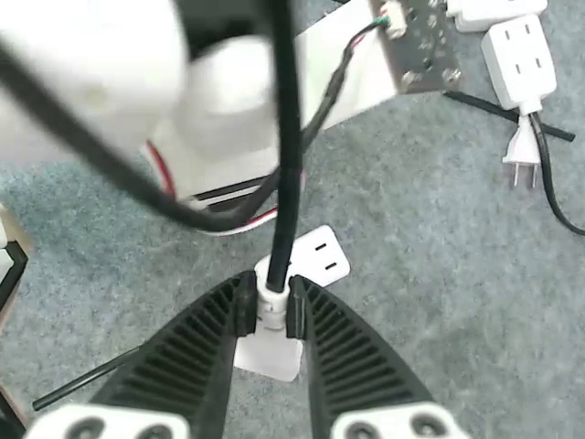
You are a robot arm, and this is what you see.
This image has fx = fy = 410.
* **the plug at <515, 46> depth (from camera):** 25 cm
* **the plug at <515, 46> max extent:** 6 cm
